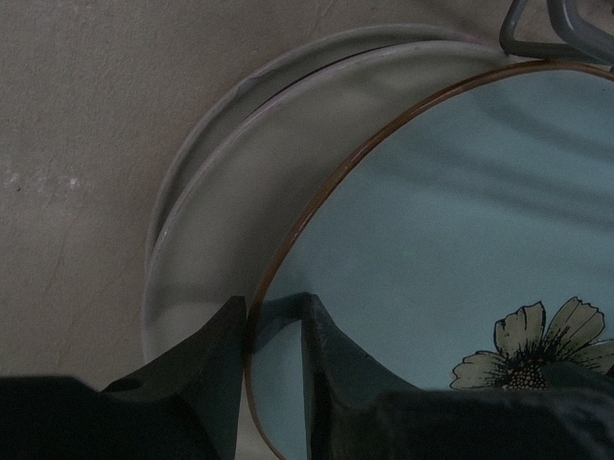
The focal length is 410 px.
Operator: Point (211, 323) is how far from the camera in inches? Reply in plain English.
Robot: Looking through the camera, point (211, 323) is about 4.4 inches away.
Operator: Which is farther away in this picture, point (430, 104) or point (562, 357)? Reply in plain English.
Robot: For point (430, 104) versus point (562, 357), the deeper object is point (562, 357).
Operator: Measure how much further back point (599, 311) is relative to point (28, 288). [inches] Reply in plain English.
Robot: Depth-wise, point (599, 311) exceeds point (28, 288) by 1.0 inches.
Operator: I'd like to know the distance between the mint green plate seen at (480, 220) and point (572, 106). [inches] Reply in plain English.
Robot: Going straight from the mint green plate seen at (480, 220) to point (572, 106) covers 1.9 inches.
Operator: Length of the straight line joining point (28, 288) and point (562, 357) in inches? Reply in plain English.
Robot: The real-world distance between point (28, 288) and point (562, 357) is approximately 10.0 inches.
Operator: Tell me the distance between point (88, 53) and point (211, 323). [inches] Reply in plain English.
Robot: Point (88, 53) and point (211, 323) are 4.2 inches apart.
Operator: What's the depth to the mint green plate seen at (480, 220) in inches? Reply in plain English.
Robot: In camera coordinates, the mint green plate seen at (480, 220) has a depth of 6.3 inches.
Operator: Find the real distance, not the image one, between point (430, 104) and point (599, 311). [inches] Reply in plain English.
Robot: Taking depth into account, point (430, 104) and point (599, 311) are 5.9 inches apart.
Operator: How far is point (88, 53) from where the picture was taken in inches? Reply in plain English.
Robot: The estimated depth of point (88, 53) from the camera is 5.6 inches.
